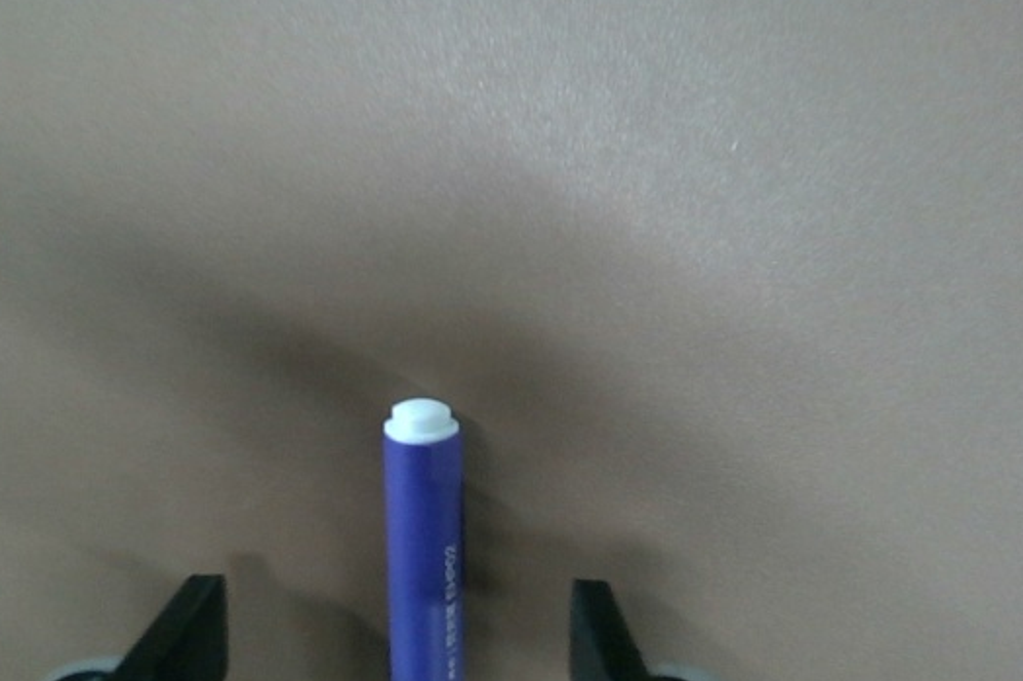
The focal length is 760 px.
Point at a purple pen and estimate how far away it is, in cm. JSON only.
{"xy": [422, 598], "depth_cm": 15.0}
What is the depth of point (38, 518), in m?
0.165
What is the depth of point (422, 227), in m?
0.149
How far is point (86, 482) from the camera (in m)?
0.163
